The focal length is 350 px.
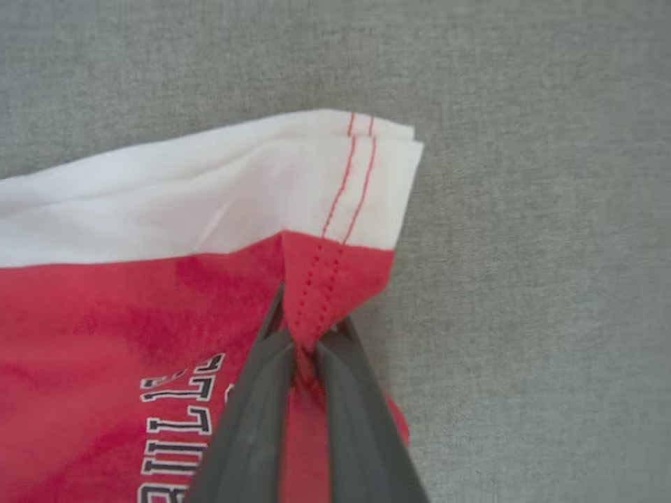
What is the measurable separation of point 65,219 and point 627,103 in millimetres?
215

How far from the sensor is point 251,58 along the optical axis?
0.398 feet

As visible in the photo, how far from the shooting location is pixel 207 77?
121 mm

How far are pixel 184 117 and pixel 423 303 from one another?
112mm

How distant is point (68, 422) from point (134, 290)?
56 mm

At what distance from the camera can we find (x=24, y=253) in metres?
0.121

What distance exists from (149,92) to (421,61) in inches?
3.94

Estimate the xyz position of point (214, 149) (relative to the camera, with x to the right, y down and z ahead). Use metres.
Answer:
(-0.044, -0.037, 0.121)

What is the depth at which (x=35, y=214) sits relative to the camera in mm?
120

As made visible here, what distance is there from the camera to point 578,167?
13.0 centimetres

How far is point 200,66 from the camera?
4.76 inches

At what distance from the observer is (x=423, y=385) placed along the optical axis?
134 mm

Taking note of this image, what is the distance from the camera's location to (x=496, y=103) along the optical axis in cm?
12.6

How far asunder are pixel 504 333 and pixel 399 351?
41mm

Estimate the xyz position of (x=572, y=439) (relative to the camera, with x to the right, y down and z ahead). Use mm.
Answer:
(96, 77, 140)

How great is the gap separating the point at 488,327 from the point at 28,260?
17.7cm

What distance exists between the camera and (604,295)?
0.135 meters

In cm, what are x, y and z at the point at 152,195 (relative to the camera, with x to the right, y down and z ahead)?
(-6.7, -2.0, 12.0)
